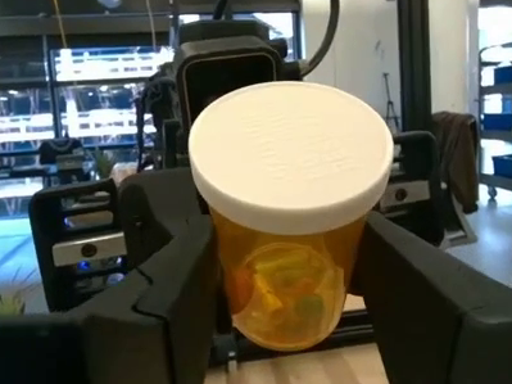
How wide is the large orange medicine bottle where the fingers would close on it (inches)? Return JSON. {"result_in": 1.4}
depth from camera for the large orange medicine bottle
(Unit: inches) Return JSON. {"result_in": 3.3}
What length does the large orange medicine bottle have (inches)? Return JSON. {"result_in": 2.4}
